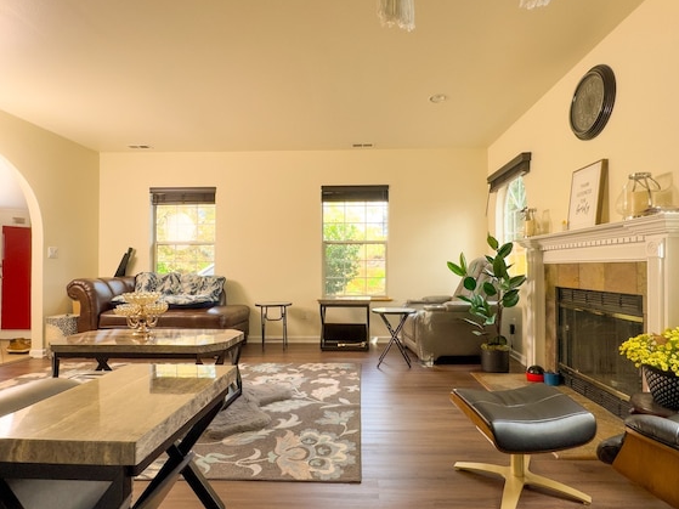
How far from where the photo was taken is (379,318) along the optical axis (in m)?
5.24

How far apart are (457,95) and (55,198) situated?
4739 millimetres

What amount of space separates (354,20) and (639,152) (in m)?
1.98

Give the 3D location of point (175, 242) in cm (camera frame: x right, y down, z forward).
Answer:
(-235, -17, 562)

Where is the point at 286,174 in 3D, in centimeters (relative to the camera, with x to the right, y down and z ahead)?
(-74, -112, 543)

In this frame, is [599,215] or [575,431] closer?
[575,431]

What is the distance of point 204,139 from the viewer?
494 centimetres

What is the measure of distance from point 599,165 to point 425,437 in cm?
224

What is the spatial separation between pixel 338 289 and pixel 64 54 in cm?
379

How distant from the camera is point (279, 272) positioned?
17.8 ft

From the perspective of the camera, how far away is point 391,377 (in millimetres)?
3594

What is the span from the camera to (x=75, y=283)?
177 inches

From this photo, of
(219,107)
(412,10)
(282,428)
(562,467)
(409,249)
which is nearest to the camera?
(412,10)

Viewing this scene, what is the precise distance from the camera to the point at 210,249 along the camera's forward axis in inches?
221

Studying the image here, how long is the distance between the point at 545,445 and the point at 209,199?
5010 millimetres

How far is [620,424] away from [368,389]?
1743mm

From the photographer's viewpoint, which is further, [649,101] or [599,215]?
[599,215]

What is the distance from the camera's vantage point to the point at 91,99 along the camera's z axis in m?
3.73

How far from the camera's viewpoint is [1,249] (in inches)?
226

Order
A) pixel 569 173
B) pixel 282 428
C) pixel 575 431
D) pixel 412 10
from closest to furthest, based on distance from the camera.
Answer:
pixel 412 10 → pixel 575 431 → pixel 282 428 → pixel 569 173

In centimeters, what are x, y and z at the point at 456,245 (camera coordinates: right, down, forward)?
(160, -11, 526)

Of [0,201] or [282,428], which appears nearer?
[282,428]

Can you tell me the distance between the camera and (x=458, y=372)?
377 centimetres
